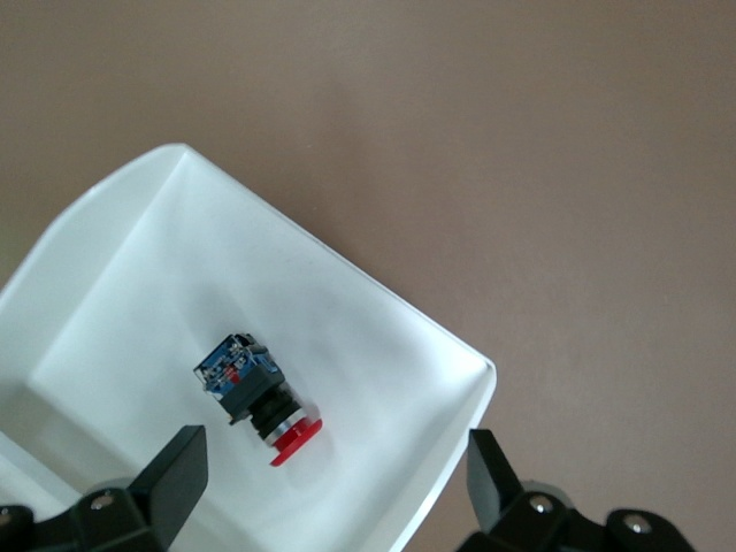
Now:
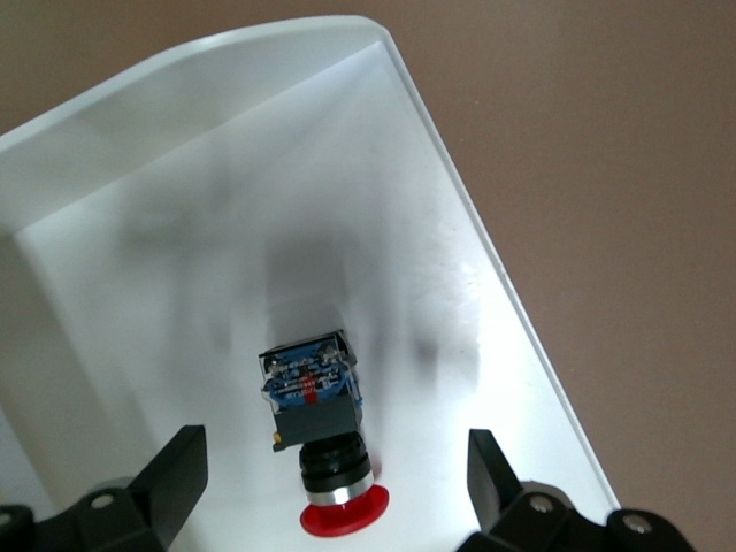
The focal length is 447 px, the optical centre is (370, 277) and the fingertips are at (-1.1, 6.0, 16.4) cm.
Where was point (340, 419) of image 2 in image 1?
[259, 382]
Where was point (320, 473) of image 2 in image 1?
[263, 420]
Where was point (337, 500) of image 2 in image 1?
[281, 432]
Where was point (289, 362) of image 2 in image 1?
[212, 365]
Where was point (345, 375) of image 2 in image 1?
[249, 354]
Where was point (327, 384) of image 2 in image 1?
[239, 365]
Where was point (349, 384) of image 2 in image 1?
[254, 359]
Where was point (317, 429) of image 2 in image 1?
[249, 395]
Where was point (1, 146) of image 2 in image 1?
out of view
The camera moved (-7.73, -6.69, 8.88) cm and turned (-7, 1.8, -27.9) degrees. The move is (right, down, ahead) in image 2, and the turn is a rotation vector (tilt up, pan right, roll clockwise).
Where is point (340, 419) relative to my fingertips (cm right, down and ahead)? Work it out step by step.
Match in image 1: (259, 382)
Lens distortion: small
Without the rotation = (259, 382) rotated by (7, -1.8, 27.9) degrees = (223, 262)
Shift in y = 262 - 419 = -157 px
Pixels from centre = 262 - 277 = -15 px
Depth = (focal length * move down - pixels from centre * move ahead) / shift = (447 * (-6.69) - (-15) * 8.88) / (-157) = (-2990.43 - (-133.2)) / (-157) = -2857.23 / (-157) = 18.2 cm
Right of the camera = (x - centre x) * depth / focal length = (340 - 370) * 18.2 / 447 = -1.2 cm
Down from the camera = (y - centre y) * depth / focal length = (419 - 277) * 18.2 / 447 = 5.8 cm
From the fingertips = (right, down, depth) - fingertips = (-1.2, 5.8, 18.2) - (-1.1, 6.0, 16.4) = (-0.1, -0.2, 1.8) cm
Between the fingers? no
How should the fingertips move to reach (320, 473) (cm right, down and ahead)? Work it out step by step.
Match in image 1: (263, 420)
Lens distortion: small
Without the rotation = (263, 420) rotated by (7, -1.8, 27.9) degrees = (210, 297)
Shift in y = 297 - 473 = -176 px
Pixels from centre = 297 - 277 = 20 px
Depth = (focal length * move down - pixels from centre * move ahead) / shift = (447 * (-6.69) - 20 * 8.88) / (-176) = (-2990.43 - 177.6) / (-176) = -3168.03 / (-176) = 18.0 cm
Right of the camera = (x - centre x) * depth / focal length = (320 - 370) * 18.0 / 447 = -2.0 cm
Down from the camera = (y - centre y) * depth / focal length = (473 - 277) * 18.0 / 447 = 7.9 cm
From the fingertips = (right, down, depth) - fingertips = (-2.0, 7.9, 18.0) - (-1.1, 6.0, 16.4) = (-0.9, 1.9, 1.6) cm
Between the fingers? no
